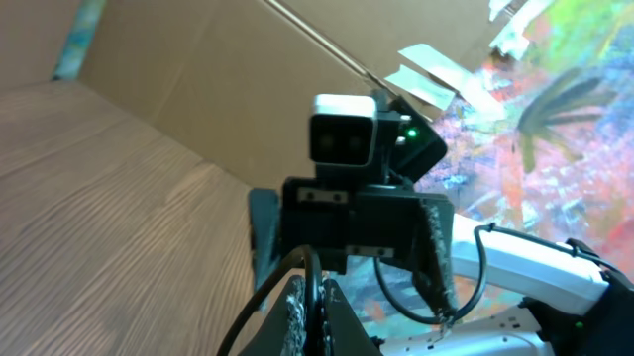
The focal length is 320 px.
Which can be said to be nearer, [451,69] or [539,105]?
[451,69]

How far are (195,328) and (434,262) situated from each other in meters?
0.435

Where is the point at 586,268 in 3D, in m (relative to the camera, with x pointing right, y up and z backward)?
(0.272, -0.091, -0.322)

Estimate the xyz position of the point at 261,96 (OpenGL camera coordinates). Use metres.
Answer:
(-0.147, 0.212, -0.829)

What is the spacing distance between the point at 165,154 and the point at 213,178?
0.129m

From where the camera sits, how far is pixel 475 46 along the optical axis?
2.578ft

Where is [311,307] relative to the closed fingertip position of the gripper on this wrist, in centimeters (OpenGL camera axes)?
(-0.1, 0.1, 1.5)

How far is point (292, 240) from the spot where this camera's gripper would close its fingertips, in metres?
0.154

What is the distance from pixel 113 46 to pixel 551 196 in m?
1.287

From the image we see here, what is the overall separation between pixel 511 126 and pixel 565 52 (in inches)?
8.25

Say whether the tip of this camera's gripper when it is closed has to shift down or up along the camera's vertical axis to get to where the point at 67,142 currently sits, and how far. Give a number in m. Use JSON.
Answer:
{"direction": "up", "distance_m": 0.104}

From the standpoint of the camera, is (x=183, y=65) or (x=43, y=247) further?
(x=183, y=65)

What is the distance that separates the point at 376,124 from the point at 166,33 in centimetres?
76.0

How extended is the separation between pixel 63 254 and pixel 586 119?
47.70 inches

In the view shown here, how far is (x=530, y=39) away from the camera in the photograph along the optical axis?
31.03 inches

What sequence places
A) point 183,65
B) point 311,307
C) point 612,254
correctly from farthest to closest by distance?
point 612,254 → point 183,65 → point 311,307

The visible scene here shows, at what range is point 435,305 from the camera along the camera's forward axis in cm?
18.3

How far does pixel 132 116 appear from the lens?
0.840m

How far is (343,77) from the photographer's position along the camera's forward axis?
81.1cm

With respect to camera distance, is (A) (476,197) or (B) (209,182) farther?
(A) (476,197)

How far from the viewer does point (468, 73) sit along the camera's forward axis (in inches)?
31.97

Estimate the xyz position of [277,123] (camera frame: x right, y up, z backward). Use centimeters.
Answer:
(-10.7, 14.8, -85.8)

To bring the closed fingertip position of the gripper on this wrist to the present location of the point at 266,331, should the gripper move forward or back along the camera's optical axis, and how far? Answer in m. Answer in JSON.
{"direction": "back", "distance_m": 0.034}

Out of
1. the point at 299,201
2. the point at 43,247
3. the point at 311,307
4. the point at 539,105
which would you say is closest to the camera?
the point at 311,307

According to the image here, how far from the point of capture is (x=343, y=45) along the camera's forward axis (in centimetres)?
78.2

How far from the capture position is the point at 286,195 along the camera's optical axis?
241 mm

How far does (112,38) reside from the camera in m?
0.772
